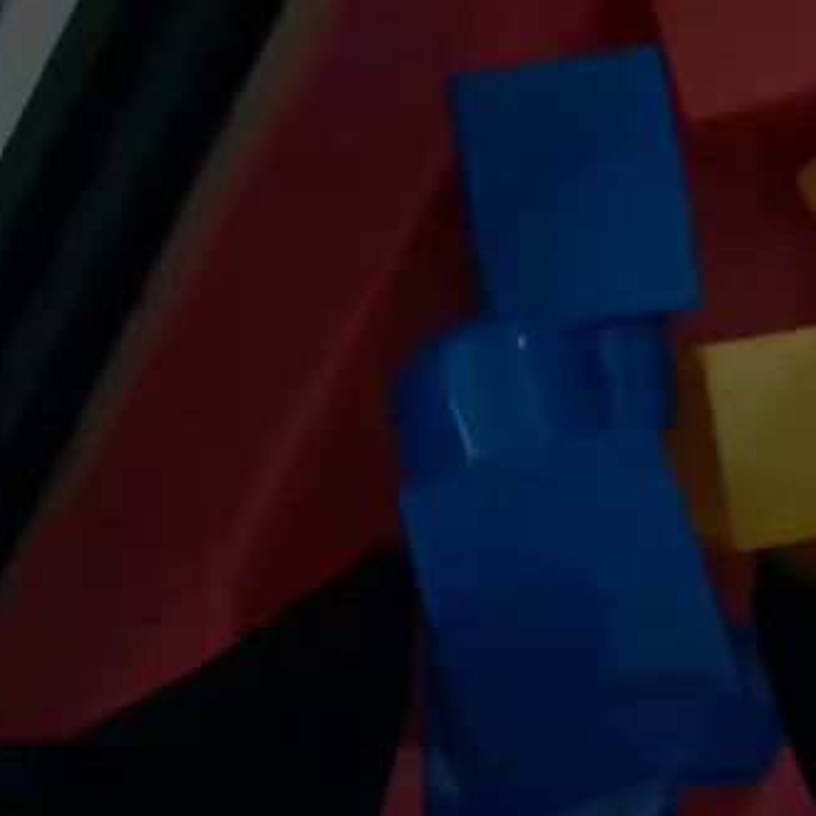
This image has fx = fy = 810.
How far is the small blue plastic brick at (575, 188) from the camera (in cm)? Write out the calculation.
True size ≈ 3.6 cm
Endpoints: (556, 63), (595, 318)
Size in pixels = sqrt((595 - 556)^2 + (318 - 63)^2) = 258 px
Distance = focal length * true size / size in pixels = 810 * 3.6 / 258 = 11.3 cm
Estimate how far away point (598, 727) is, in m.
0.092
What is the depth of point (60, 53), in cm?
11.8
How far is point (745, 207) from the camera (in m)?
0.142
